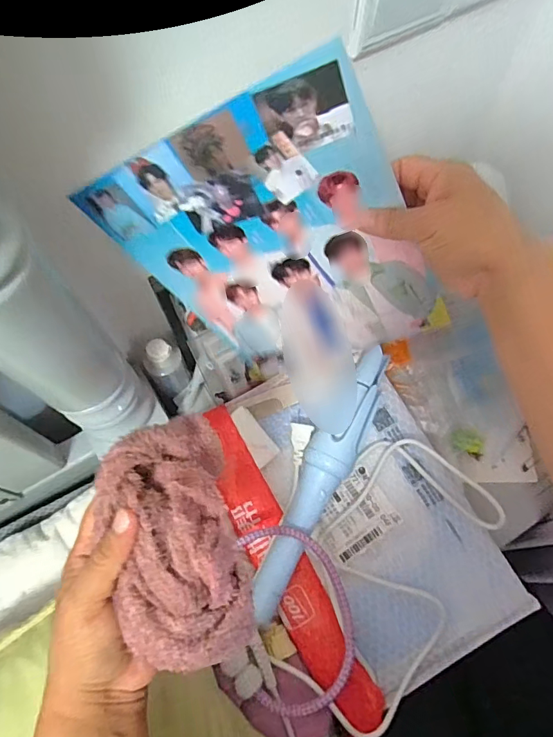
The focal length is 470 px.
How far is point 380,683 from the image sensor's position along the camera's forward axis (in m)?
0.46

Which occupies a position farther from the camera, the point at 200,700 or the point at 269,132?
the point at 200,700

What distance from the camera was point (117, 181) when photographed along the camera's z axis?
1.048ft

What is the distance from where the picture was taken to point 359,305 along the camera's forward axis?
42.5cm

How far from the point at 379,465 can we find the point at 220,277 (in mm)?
273

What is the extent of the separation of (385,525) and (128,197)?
0.40 m

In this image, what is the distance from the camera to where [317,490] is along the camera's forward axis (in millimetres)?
477

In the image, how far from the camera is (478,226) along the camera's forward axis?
0.30 m

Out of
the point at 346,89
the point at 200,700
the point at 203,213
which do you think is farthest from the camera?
the point at 200,700

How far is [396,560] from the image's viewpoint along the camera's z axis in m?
0.48

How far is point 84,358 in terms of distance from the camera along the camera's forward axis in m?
0.36

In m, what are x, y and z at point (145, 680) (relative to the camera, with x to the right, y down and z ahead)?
(-0.080, 0.190, 0.285)

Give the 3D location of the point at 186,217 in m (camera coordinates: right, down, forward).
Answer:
(-0.066, -0.111, 0.342)

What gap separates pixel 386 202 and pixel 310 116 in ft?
0.27

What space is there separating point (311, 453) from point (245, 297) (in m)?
0.18

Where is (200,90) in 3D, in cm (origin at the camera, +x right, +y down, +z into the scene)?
(-6.0, -22.2, 37.3)

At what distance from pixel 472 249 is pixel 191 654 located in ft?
1.00

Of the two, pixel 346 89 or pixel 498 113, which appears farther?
pixel 498 113

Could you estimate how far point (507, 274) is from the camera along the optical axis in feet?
0.98

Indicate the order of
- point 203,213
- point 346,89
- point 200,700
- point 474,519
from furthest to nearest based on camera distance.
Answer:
point 474,519, point 200,700, point 203,213, point 346,89

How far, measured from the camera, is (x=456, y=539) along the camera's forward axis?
49.1 cm

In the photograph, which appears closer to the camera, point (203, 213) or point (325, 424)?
point (203, 213)

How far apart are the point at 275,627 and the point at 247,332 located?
298mm
